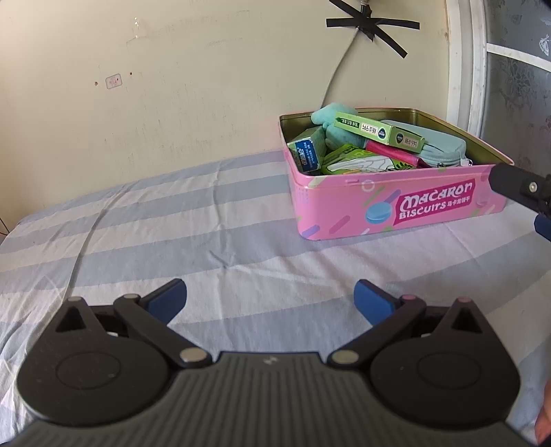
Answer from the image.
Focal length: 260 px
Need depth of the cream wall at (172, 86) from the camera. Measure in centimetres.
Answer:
roughly 40.6 cm
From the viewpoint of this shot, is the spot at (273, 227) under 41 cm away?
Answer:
yes
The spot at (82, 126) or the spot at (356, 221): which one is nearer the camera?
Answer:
the spot at (356, 221)
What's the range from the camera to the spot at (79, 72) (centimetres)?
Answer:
roughly 33.6 cm
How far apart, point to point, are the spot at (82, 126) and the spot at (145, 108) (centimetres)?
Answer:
roughly 15.0 cm
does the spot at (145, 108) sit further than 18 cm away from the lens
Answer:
yes
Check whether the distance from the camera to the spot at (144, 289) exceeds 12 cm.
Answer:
yes
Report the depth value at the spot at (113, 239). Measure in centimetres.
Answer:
roughly 31.6 cm
